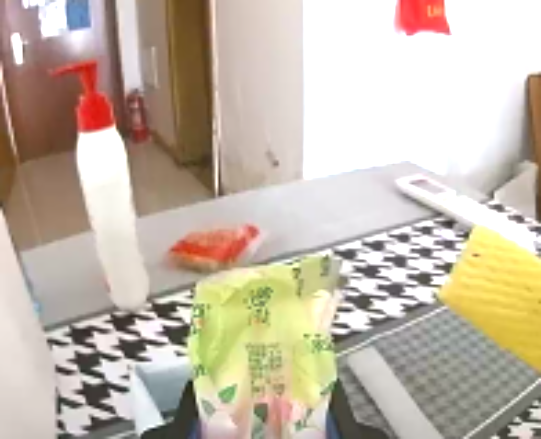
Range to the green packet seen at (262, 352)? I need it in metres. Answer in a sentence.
The green packet seen at (262, 352) sits 0.11 metres from the camera.
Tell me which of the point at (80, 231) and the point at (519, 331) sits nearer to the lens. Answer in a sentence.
Checking the point at (80, 231) against the point at (519, 331), the one with less depth is the point at (519, 331).
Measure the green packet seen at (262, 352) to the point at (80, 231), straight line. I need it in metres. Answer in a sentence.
Measured point to point, the green packet seen at (262, 352) and the point at (80, 231) are 2.22 metres apart.
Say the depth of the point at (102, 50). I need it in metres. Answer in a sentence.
The camera sees the point at (102, 50) at a depth of 3.30 metres.
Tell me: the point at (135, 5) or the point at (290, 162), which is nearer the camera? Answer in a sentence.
Looking at the point at (135, 5) and the point at (290, 162), the camera sits closer to the point at (290, 162).
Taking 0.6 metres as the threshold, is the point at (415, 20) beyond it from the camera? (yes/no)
yes
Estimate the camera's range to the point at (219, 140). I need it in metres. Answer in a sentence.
The point at (219, 140) lies at roughly 2.17 metres from the camera.
